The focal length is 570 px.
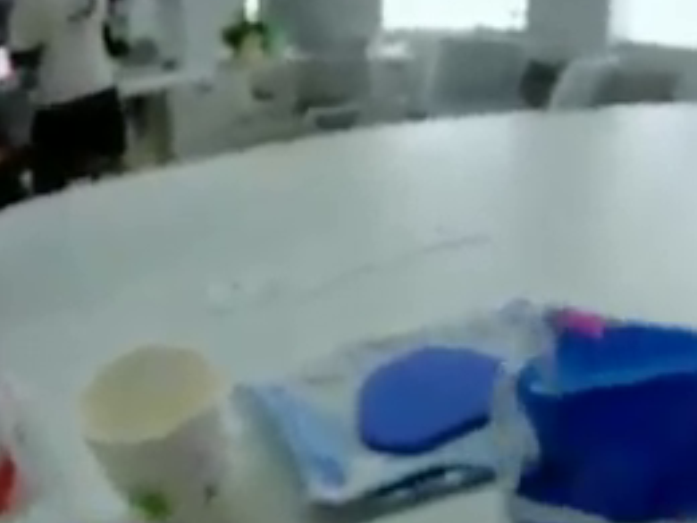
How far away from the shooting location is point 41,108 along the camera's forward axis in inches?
88.23

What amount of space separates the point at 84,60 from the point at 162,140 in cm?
85.4

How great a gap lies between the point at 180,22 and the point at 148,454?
5923mm

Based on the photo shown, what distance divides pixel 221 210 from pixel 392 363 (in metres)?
0.44

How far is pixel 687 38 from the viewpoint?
2.21m

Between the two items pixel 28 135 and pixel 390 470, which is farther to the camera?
pixel 28 135

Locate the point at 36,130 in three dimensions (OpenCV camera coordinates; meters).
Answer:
(-1.462, -0.603, 2.274)

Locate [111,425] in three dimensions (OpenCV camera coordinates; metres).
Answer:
(-0.106, 0.066, 0.224)

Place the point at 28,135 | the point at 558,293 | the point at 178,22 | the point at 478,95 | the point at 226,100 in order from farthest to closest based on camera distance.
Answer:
1. the point at 178,22
2. the point at 226,100
3. the point at 478,95
4. the point at 28,135
5. the point at 558,293

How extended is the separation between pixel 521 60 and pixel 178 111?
1798mm

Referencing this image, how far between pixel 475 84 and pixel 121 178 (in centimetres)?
196.9

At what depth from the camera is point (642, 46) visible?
2.44 m

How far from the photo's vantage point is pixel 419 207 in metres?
0.67

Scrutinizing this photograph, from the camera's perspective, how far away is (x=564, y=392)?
21.1 cm

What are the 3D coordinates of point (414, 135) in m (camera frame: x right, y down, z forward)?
(0.120, -0.243, 1.076)

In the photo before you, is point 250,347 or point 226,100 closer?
point 250,347

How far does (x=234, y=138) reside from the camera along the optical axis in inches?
124.30

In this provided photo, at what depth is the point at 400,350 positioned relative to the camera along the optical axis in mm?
369

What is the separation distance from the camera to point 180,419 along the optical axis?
0.23m

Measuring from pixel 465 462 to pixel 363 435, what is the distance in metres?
0.06

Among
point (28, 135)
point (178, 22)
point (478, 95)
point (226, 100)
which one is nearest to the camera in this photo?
point (28, 135)

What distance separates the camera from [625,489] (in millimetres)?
200

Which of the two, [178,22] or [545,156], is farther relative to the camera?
[178,22]
